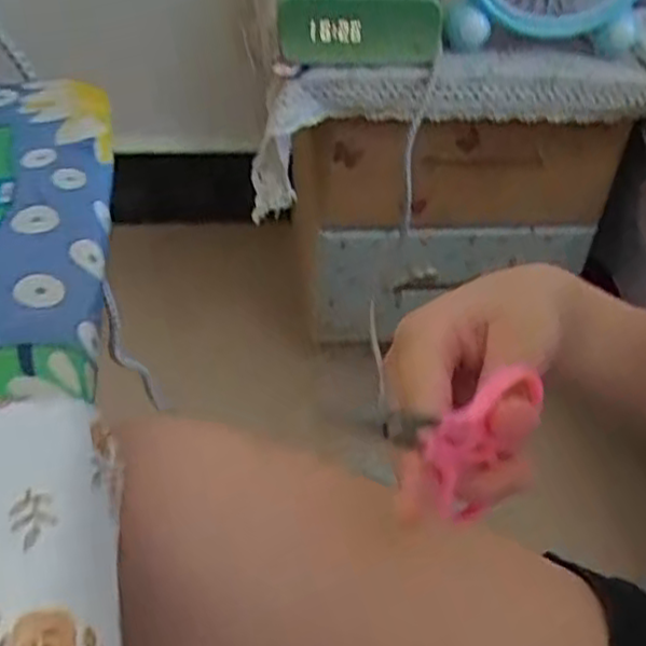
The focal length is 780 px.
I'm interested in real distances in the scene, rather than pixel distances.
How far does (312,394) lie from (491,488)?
73.5 cm

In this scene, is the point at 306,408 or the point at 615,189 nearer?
the point at 615,189

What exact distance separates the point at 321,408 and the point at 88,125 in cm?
66.8

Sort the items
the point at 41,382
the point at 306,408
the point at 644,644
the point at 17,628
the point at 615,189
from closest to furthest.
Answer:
1. the point at 17,628
2. the point at 41,382
3. the point at 644,644
4. the point at 615,189
5. the point at 306,408

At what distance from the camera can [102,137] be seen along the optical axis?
15.24 inches

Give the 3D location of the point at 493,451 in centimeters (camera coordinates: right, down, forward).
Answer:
(5.7, 4.3, 26.1)

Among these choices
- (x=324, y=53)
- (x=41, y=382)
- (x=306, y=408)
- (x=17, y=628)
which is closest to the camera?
(x=17, y=628)

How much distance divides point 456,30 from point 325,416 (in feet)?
1.657

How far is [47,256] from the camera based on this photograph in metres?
0.324

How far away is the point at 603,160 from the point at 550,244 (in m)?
0.114

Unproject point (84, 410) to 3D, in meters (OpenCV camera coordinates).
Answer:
(-0.084, 0.031, 0.279)

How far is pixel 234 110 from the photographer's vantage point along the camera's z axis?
1097mm

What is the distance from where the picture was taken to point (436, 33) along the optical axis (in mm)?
735

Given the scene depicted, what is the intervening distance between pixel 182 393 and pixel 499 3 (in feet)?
1.792

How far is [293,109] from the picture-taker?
73.5cm

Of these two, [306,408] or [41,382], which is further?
[306,408]

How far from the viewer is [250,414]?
0.979 metres

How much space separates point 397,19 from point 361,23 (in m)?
0.035

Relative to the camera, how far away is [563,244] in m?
0.931

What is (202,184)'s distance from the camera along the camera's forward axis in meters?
1.171

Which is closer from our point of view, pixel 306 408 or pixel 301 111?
pixel 301 111

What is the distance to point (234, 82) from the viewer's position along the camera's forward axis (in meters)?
1.055

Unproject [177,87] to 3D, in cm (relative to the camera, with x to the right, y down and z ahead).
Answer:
(-16.8, -27.2, 91.2)
